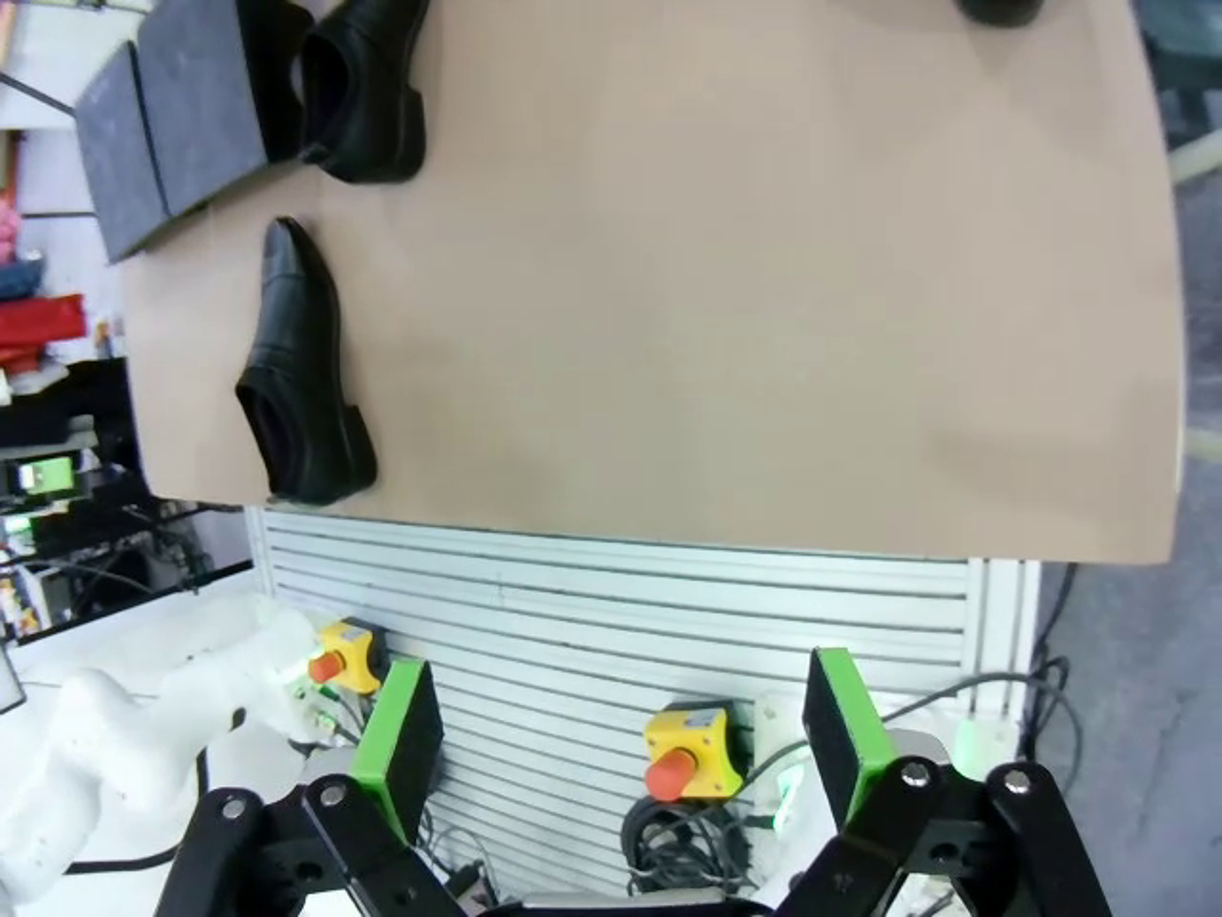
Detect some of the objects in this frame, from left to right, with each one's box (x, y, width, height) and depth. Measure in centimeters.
- red cloth: [0, 294, 86, 56]; 137.7 cm
- red cloth: [0, 348, 40, 26]; 136.4 cm
- black leather shoe: [235, 218, 141, 288]; 54.2 cm
- black leather shoe: [300, 0, 130, 183]; 44.4 cm

